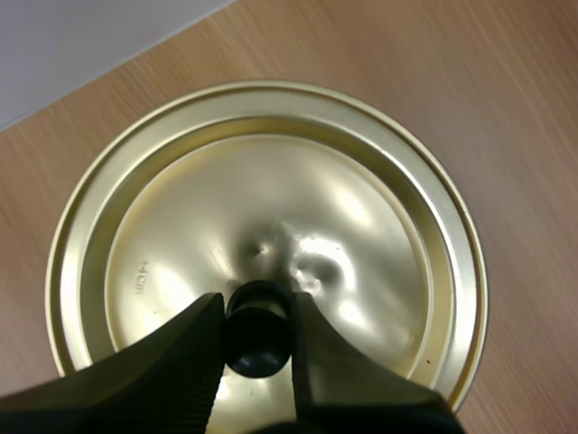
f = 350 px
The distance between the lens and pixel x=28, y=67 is 25.5 cm.
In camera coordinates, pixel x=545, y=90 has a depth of 28.1 cm.
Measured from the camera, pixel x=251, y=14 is 27.0 cm away.
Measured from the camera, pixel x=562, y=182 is 28.0 cm away.
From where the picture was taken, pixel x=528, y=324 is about 27.5 cm away.
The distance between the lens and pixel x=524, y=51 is 28.1 cm.
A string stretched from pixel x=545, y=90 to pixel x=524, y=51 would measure 3.6 cm.
